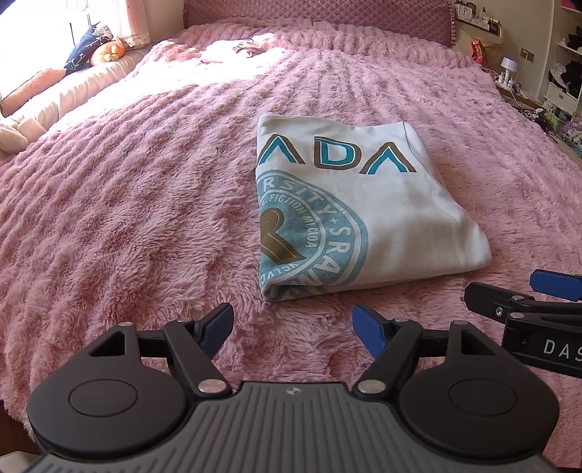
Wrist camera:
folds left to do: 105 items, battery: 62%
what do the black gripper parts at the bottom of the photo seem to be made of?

they look like they're made of black plastic.

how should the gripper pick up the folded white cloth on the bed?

pinch an edge, lift gently

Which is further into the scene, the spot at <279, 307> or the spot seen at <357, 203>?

The spot seen at <357, 203>

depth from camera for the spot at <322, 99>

Approx. 558 millimetres

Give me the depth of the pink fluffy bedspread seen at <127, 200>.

Approx. 331 millimetres

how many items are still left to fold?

there are 105 items left to fold.

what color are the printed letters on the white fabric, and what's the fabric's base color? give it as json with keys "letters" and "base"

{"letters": "blue", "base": "white"}

